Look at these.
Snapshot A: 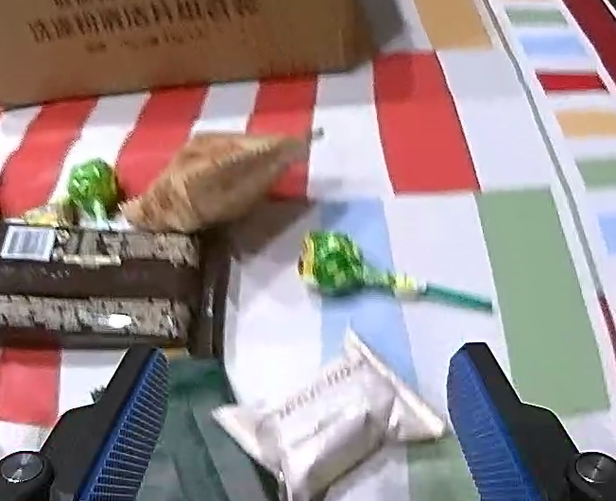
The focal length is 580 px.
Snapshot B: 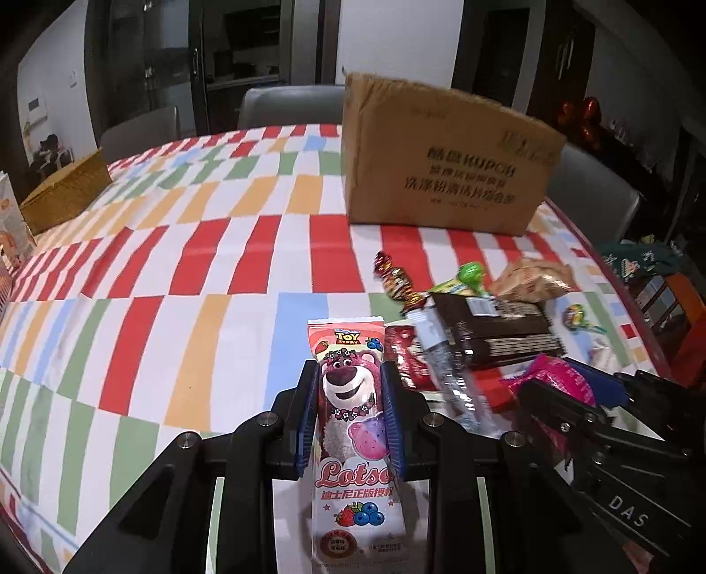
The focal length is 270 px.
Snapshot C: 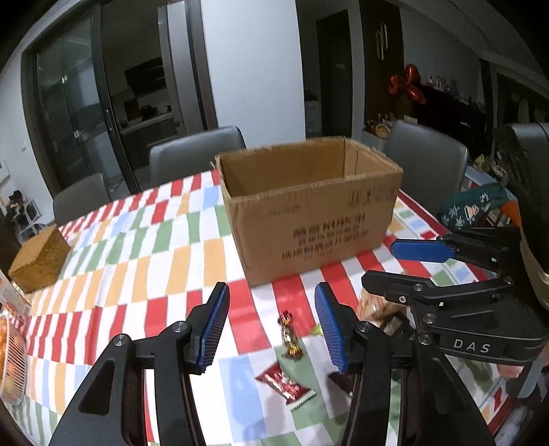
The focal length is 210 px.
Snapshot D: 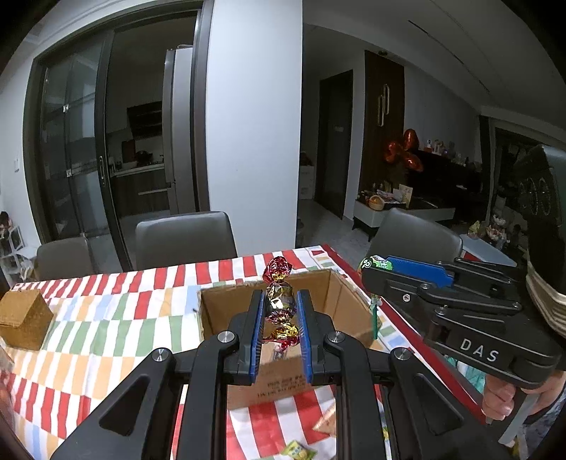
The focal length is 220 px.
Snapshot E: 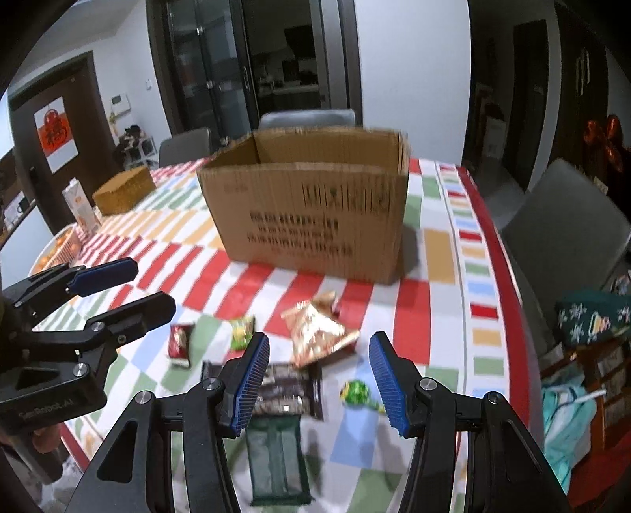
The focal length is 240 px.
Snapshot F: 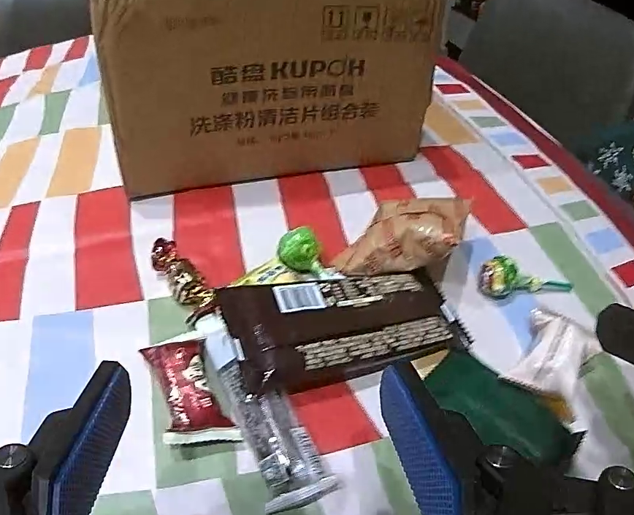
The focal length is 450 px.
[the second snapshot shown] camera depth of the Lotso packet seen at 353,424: 10.2 centimeters.
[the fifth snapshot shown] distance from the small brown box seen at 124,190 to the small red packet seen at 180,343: 62.9 centimeters.
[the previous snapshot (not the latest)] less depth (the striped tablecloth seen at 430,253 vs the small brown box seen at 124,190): The striped tablecloth.
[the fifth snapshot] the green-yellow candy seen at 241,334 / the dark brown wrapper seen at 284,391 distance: 8.1 centimeters.
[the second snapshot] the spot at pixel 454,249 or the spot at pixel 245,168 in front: The spot at pixel 454,249.
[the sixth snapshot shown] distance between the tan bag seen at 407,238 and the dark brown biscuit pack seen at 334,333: 7.2 centimeters.
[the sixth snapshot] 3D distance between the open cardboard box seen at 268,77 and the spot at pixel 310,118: 4.6 centimeters.
